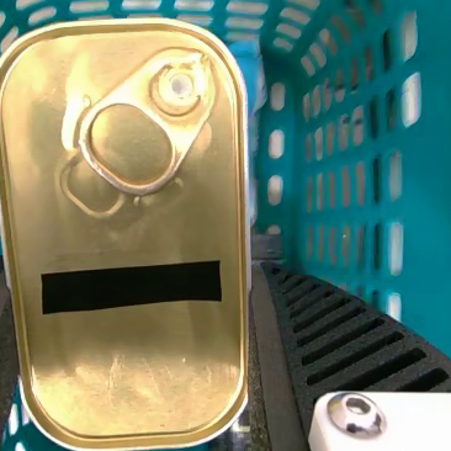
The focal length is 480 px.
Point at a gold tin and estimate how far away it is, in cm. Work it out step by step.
Position in the image: (117, 115)
Opposite edges: (113, 20), (128, 448)
Span in pixels = √((128 - 113)² + (448 - 20)²) = 428 px
True span ≈ 10.1 cm
Depth = focal length · true span / span in pixels = 480 · 10.1 / 428 = 11.3 cm
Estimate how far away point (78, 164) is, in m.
0.109
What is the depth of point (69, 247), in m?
0.111
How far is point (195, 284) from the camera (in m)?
0.113
